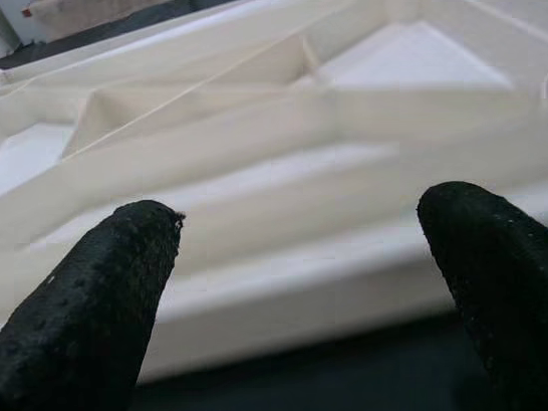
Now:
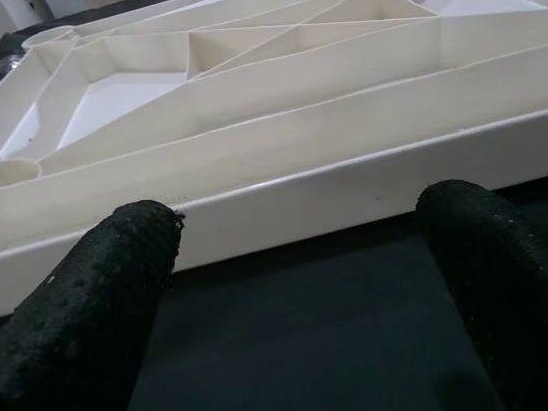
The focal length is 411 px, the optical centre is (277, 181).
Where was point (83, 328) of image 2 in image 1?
on the gripper
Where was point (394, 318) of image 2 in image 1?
out of view
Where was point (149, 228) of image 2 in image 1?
on the gripper
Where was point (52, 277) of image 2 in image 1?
on the gripper
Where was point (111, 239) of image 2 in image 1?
on the gripper
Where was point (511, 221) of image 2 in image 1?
on the gripper
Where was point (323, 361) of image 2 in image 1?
out of view
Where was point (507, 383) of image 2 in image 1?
on the gripper
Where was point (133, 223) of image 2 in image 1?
on the gripper
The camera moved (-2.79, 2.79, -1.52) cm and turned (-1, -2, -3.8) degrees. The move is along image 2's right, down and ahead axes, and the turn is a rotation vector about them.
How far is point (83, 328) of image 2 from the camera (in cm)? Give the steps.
In image 1: it moves with the camera, so can't triangulate
Estimated depth ≈ 6.1 cm
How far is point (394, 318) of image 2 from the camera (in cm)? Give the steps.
In image 1: out of view, so can't triangulate
Estimated depth ≈ 14.0 cm
